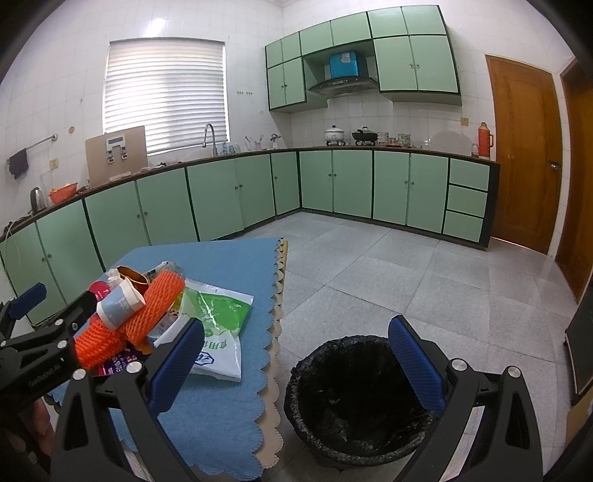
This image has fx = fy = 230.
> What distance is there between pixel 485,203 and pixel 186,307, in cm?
~211.9 cm.
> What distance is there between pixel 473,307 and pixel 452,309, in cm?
~15.8 cm.
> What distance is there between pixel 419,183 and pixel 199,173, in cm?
~191.0 cm.
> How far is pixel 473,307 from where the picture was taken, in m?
~0.976 m.
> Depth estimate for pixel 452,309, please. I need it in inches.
~39.2 in.
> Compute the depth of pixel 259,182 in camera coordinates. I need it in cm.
~221.5 cm.
